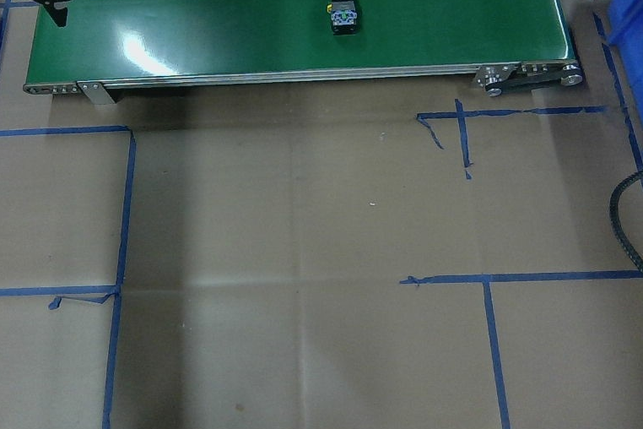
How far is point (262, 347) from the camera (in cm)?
75.6
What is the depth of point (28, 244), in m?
0.83
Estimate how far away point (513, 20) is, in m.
0.86
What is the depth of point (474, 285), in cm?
77.3
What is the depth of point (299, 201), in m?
0.83
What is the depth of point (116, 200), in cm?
84.9
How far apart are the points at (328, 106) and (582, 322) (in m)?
0.44
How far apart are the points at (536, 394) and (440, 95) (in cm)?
41.8
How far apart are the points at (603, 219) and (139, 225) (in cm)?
64.0
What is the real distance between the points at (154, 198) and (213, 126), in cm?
13.7
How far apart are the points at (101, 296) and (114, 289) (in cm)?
1.9
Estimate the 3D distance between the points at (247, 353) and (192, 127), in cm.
33.5
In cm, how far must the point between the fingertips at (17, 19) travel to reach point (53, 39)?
31.0
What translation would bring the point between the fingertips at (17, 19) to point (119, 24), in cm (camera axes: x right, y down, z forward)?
1.7, -4.9, 30.9
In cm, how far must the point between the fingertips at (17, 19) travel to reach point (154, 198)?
34.2
